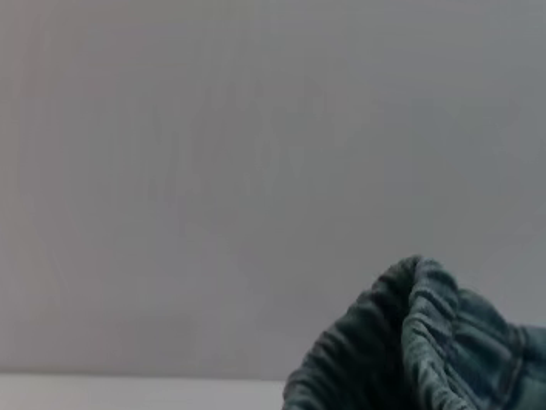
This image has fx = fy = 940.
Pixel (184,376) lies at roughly 16.3 in from the camera.
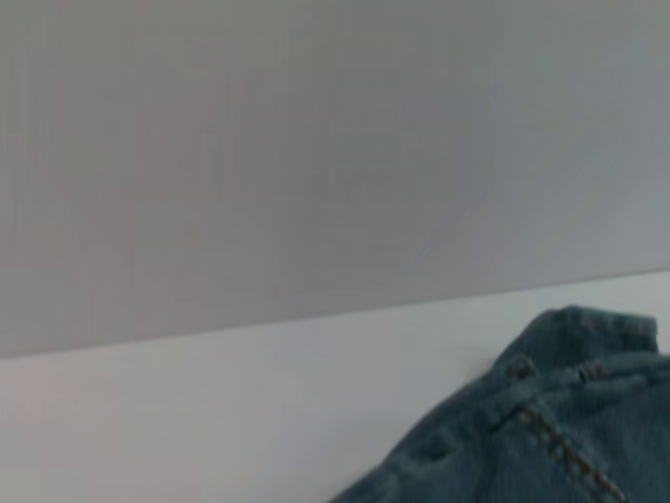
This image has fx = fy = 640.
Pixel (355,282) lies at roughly 16.3 in from the camera.
